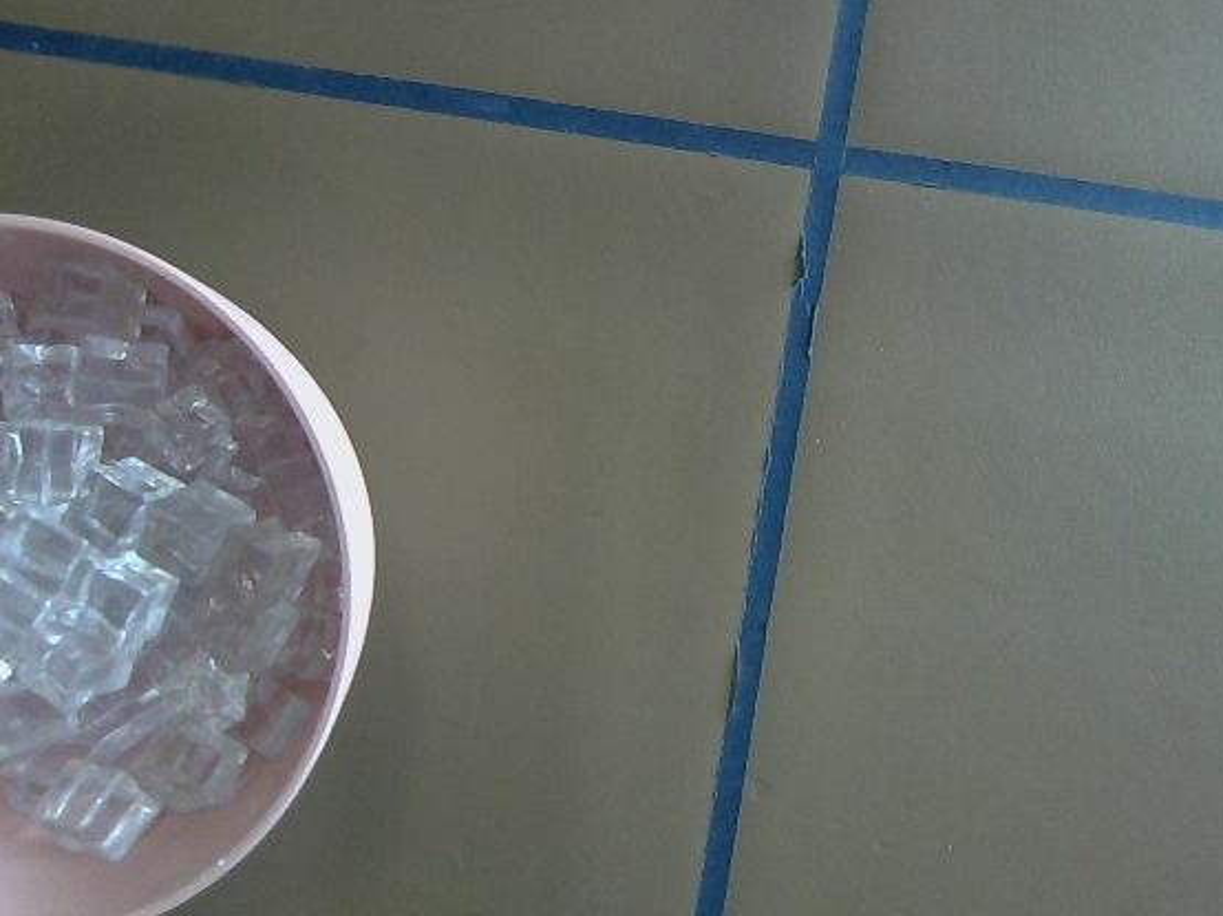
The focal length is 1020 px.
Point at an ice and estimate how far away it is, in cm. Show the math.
Location: (96, 806)
Endpoints: (55, 781), (136, 839)
Size in the image = √((136 − 55)² + (839 − 781)²) = 100 px
True size ≈ 3.1 cm
Depth = focal length × true size / size in the image = 1020 × 3.1 / 100 = 31.6 cm
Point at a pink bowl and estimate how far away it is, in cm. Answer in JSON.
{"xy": [188, 850], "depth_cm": 30.4}
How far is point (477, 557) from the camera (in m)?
0.372
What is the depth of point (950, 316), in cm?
36.7
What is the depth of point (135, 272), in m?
0.307
